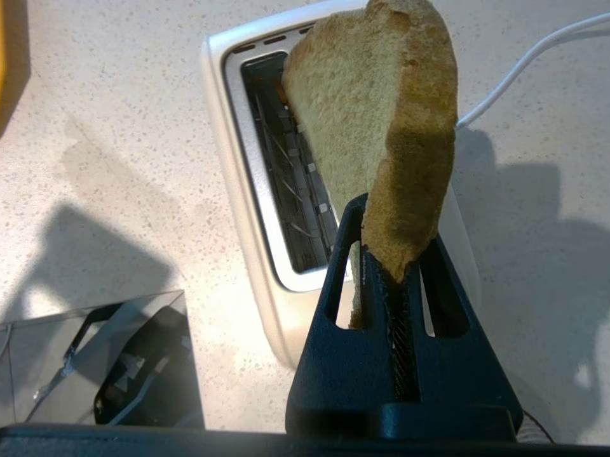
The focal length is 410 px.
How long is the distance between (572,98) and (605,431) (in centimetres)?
31.2

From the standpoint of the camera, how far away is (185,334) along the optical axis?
1.317 ft

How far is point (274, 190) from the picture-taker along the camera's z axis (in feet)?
0.782

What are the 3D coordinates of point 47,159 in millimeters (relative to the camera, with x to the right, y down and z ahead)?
(-257, -69, 436)

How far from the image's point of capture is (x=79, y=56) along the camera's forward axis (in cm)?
44.2

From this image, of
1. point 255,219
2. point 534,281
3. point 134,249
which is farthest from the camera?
point 134,249

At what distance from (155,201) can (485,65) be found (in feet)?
1.149

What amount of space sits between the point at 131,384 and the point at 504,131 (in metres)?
1.004

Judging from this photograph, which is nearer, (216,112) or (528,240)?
(216,112)

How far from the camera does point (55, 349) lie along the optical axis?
4.218ft

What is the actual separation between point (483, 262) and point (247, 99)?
0.260 m

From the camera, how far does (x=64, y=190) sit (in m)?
0.431

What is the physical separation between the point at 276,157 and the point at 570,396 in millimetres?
339

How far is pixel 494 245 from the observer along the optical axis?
1.213 feet

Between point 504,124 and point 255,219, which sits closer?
point 255,219

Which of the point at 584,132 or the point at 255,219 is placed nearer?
the point at 255,219

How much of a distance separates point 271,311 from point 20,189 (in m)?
0.348

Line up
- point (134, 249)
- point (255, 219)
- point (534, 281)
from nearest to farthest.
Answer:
point (255, 219) < point (534, 281) < point (134, 249)

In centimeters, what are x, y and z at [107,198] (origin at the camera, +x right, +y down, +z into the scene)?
(-19.3, -3.0, 42.4)

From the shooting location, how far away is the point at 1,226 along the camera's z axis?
1.429ft

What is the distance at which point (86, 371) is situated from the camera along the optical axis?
103.3 centimetres

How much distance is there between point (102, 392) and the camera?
3.366 ft

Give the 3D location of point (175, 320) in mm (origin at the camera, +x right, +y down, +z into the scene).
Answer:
(-122, 87, 404)
